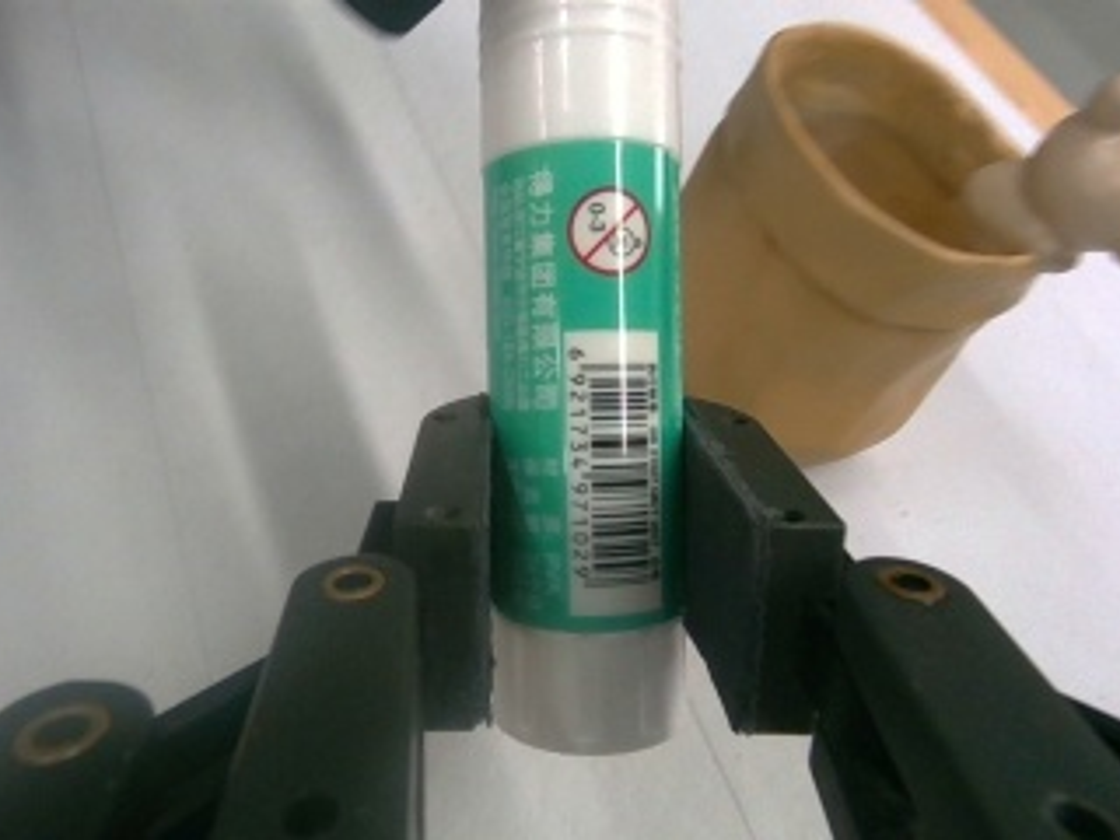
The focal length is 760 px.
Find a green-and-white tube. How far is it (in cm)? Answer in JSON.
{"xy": [575, 54], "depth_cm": 8.7}
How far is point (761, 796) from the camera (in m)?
0.159
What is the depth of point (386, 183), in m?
0.224
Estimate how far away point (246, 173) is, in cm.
21.1
